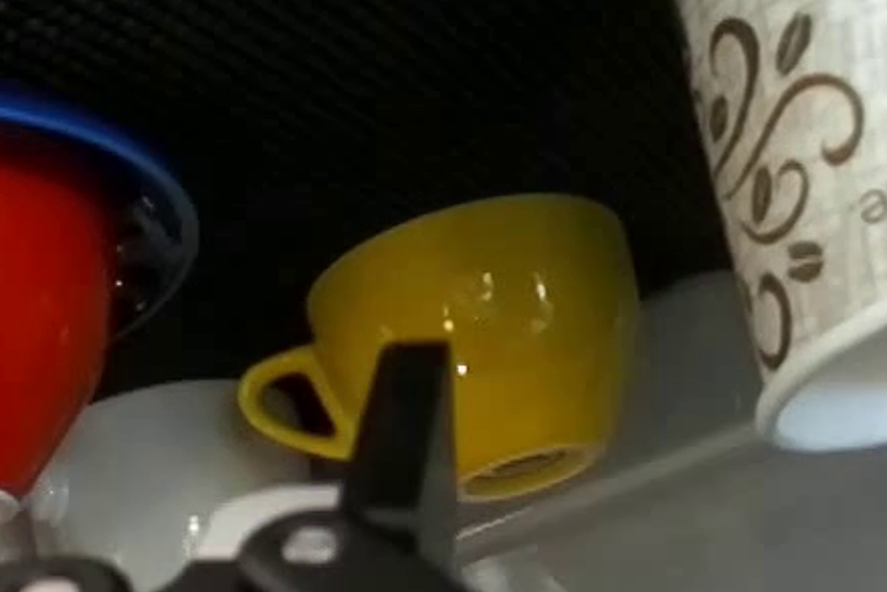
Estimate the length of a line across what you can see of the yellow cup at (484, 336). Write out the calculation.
Physical size ≈ 8.9 cm
Edge pixels: (309, 288), (628, 377)
Size in pixels = √((628 - 309)² + (377 - 288)²) = 331 px
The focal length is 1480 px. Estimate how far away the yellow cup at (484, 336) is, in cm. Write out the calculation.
Depth = focal length × physical size / size in pixels = 1480 × 8.9 / 331 = 39.8 cm
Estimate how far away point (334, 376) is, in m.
0.407
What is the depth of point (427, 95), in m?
0.328
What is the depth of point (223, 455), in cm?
43.8
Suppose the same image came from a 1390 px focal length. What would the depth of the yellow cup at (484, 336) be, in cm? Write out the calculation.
Depth = focal length × physical size / size in pixels = 1390 × 8.9 / 331 = 37.4 cm
